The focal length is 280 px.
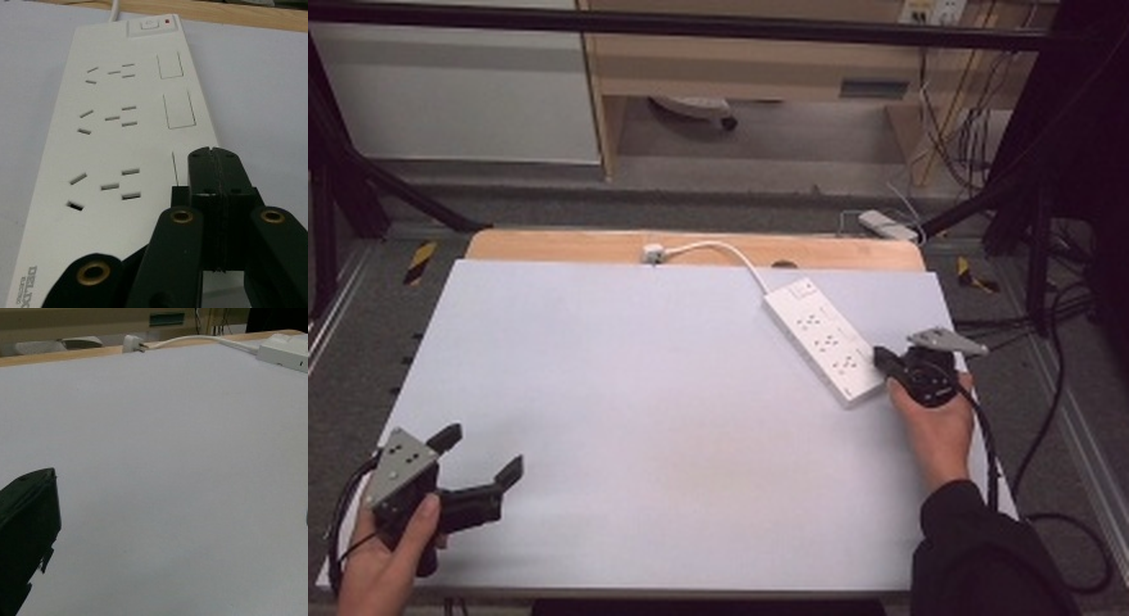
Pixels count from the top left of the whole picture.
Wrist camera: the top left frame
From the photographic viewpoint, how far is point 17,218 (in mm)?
148

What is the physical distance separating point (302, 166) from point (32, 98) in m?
0.191

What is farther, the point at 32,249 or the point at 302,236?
the point at 32,249

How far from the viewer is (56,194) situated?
0.408 feet

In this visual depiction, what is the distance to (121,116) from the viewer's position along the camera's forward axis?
151mm

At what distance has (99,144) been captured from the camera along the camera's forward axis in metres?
0.140

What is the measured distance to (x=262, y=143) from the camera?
15.5 centimetres

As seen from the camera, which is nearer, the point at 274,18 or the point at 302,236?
the point at 302,236

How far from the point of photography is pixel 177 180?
0.116 m

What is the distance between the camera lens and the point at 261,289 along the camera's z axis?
0.216 ft

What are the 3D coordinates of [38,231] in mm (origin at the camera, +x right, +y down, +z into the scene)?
(-44, 30, 114)

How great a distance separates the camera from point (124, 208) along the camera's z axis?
0.373 ft

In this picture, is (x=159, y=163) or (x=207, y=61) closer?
(x=159, y=163)

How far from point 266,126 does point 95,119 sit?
10.0cm

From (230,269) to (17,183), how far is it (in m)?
0.131

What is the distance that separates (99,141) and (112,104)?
2.8cm

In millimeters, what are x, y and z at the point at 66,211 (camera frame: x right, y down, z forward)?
(-35, 23, 118)
